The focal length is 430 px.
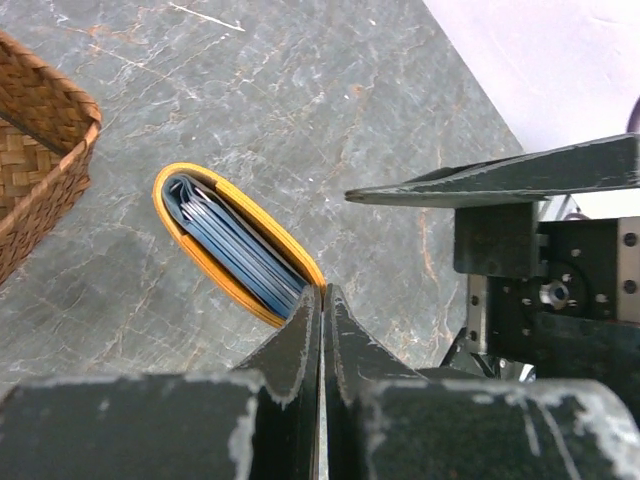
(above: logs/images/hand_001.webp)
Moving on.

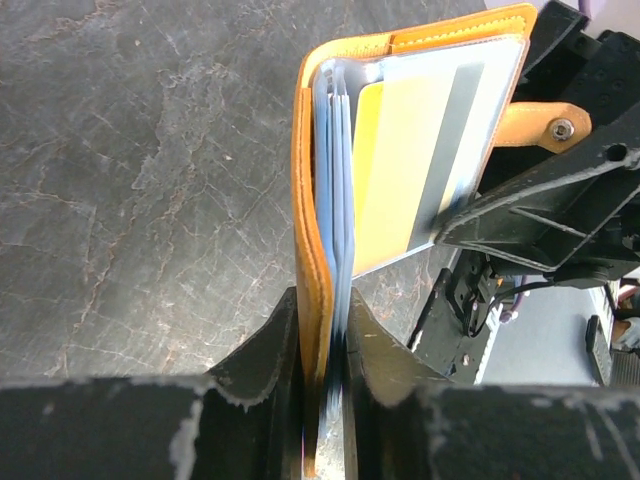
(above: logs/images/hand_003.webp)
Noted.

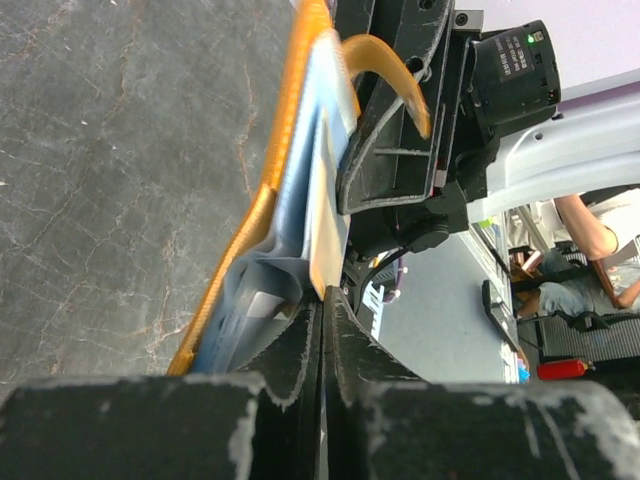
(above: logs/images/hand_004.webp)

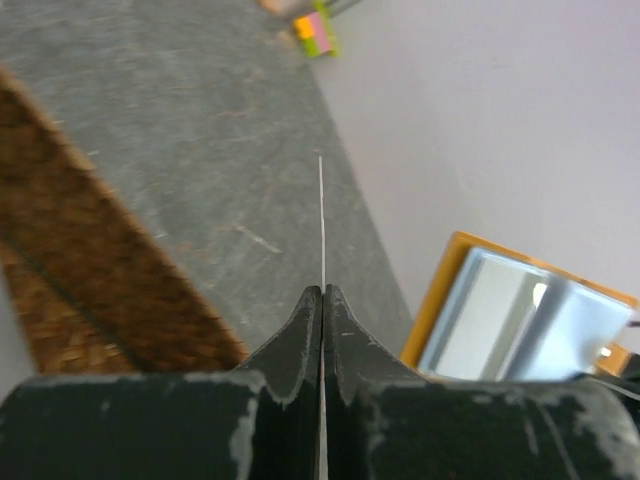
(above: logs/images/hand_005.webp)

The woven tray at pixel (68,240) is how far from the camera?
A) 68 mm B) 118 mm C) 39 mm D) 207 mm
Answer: D) 207 mm
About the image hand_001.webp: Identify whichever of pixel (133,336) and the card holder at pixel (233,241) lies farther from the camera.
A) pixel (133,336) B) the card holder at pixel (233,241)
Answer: A) pixel (133,336)
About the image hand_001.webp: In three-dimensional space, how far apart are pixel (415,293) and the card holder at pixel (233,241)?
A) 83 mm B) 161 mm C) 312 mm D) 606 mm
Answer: C) 312 mm
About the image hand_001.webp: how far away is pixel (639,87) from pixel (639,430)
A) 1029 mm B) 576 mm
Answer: B) 576 mm
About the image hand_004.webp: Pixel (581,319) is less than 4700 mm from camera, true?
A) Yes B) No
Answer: A) Yes
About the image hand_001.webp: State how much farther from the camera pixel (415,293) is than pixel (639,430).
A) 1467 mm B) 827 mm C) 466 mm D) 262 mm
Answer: D) 262 mm
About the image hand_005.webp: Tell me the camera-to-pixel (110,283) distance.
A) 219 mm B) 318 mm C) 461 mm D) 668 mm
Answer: A) 219 mm
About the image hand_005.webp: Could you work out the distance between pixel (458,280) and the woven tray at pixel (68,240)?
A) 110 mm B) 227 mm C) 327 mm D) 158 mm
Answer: B) 227 mm
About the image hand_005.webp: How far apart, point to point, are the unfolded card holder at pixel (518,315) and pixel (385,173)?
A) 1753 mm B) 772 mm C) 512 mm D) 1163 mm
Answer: C) 512 mm
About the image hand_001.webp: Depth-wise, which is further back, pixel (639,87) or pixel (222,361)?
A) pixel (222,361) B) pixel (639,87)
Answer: B) pixel (639,87)
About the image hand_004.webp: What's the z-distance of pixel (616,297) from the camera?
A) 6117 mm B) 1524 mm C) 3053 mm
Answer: C) 3053 mm
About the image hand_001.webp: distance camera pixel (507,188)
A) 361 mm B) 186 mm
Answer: B) 186 mm
